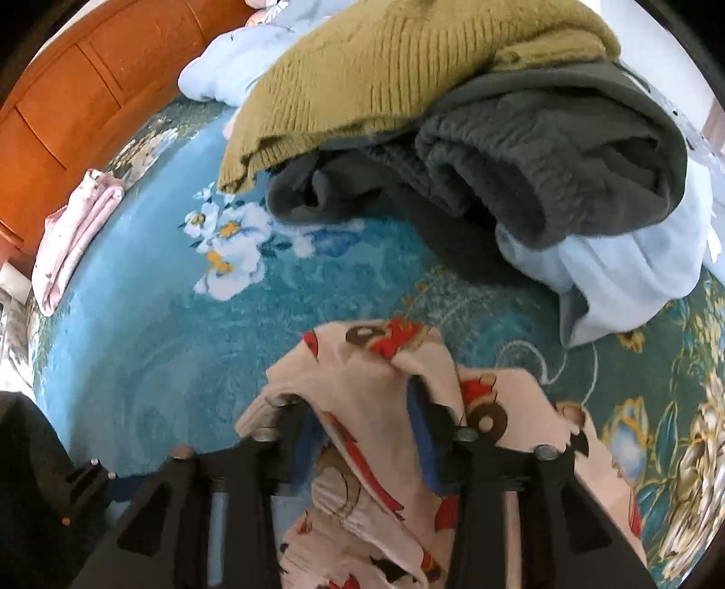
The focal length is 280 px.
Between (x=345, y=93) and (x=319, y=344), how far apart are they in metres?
0.136

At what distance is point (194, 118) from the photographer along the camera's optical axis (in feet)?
1.372

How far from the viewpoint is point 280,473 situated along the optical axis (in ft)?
0.212

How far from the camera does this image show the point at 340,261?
207 mm

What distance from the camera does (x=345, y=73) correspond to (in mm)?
116

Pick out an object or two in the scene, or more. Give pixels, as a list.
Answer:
- wooden headboard (68, 91)
- printed cream garment (376, 376)

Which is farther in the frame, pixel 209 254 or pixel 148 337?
pixel 209 254

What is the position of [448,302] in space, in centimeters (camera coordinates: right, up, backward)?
(5.8, 0.4, -17.9)

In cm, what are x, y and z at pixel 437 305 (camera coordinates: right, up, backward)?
(5.0, 0.2, -18.0)

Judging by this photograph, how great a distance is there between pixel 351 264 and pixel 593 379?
0.197 metres

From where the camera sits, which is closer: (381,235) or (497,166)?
(497,166)

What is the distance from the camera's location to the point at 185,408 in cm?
16.7

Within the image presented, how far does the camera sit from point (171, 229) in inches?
10.81

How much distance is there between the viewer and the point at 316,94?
130 millimetres

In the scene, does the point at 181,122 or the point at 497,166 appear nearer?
the point at 497,166

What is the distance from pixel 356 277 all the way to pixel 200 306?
137 mm

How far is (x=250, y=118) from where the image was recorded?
0.164 metres

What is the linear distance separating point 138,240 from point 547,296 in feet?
1.517
